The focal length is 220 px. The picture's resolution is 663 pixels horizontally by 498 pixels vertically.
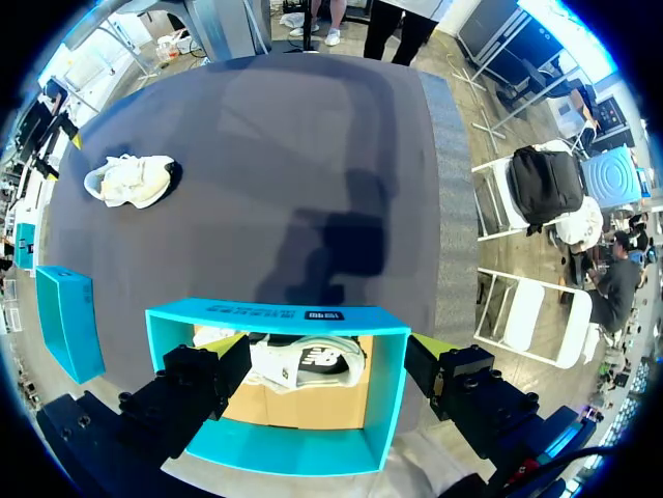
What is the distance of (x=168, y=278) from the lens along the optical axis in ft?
1.185

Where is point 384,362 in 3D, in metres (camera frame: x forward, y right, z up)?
(0.314, 0.088, -0.175)

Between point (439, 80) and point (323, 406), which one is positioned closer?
point (323, 406)

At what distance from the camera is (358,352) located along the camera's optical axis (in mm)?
293

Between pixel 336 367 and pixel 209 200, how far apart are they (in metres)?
0.384

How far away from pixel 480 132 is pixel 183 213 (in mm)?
2038

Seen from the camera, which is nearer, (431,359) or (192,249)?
(431,359)

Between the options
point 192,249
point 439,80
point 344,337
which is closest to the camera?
point 344,337

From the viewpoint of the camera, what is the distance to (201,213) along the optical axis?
1.225 feet

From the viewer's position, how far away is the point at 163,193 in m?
0.352

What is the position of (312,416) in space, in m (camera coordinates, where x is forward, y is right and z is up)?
(0.365, -0.037, -0.339)

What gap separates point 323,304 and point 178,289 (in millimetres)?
296

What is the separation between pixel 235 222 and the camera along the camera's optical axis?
1.240 feet

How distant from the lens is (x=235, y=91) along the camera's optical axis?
0.389 meters

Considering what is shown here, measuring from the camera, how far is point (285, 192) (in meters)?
0.388

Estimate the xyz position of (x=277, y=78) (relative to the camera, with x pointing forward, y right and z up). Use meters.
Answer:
(0.398, -0.129, 0.430)

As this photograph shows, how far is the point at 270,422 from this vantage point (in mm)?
357

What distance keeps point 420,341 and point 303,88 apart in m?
0.536

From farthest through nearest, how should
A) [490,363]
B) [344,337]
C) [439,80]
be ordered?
[439,80]
[344,337]
[490,363]

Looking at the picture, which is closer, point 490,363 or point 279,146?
point 490,363

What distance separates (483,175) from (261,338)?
1745mm

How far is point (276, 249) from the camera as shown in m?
0.382

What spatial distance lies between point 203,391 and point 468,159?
1.991 ft
